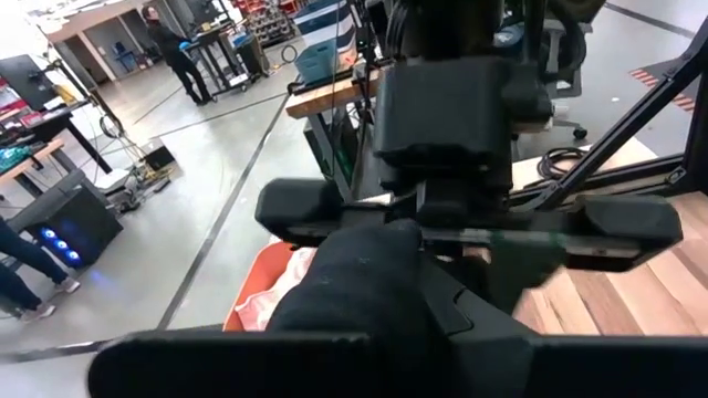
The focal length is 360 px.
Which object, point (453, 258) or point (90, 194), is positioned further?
point (90, 194)

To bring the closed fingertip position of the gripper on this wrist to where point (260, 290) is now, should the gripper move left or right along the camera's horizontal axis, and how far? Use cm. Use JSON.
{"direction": "left", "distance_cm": 17.8}

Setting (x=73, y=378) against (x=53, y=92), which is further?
(x=53, y=92)

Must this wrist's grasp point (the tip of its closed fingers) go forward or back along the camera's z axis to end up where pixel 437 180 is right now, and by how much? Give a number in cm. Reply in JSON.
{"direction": "forward", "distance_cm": 5.2}

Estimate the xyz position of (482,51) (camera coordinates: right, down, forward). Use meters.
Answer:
(0.062, -0.075, 0.176)

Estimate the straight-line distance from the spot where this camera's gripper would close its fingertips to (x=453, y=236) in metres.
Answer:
0.060

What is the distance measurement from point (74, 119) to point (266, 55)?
2688 mm

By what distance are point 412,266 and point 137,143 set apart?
524.4 centimetres

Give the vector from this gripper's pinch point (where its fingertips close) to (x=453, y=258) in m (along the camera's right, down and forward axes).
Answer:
(0.033, 0.006, 0.050)

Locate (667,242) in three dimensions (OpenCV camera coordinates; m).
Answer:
(0.117, 0.015, 0.134)

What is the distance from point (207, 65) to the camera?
509.8cm

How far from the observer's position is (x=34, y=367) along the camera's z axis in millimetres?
2116

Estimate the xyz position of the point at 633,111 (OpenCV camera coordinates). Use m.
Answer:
(0.390, -0.129, 0.498)

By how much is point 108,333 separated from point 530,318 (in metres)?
2.500

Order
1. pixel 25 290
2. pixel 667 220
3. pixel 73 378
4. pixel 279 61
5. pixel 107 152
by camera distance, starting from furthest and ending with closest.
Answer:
pixel 279 61
pixel 107 152
pixel 25 290
pixel 73 378
pixel 667 220

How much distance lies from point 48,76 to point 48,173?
95.2 cm

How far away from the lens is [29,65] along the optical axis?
3166 mm

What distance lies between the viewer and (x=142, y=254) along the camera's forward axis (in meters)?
2.785

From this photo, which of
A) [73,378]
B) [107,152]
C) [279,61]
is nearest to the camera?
[73,378]

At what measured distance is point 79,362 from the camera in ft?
6.641

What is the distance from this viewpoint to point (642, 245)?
0.458 feet

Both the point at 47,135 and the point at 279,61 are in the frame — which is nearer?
the point at 47,135

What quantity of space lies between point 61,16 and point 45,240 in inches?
129.94

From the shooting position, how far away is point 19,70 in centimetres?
307.7

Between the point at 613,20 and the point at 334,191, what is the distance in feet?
14.350

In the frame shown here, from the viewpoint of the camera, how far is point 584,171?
539mm

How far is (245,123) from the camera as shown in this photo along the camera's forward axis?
14.951 ft
